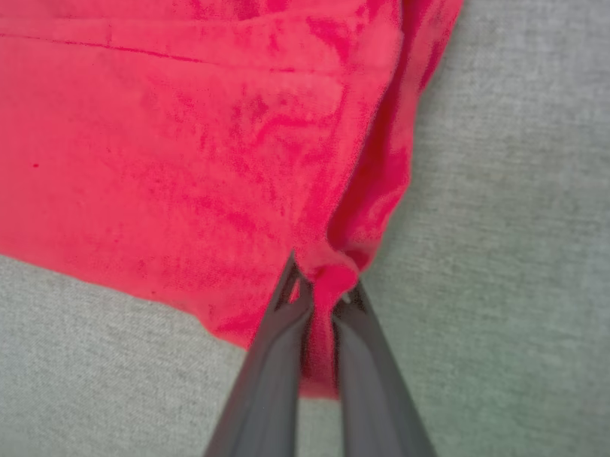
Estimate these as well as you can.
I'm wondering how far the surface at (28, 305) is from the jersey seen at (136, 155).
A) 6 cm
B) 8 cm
B
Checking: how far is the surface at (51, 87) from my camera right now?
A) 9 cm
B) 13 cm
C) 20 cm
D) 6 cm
B
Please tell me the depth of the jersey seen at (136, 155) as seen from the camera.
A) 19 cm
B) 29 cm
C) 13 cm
C
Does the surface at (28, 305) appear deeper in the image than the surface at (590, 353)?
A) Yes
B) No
A
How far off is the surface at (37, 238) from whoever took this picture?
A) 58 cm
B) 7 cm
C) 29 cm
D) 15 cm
D
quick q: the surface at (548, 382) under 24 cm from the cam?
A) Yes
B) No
A
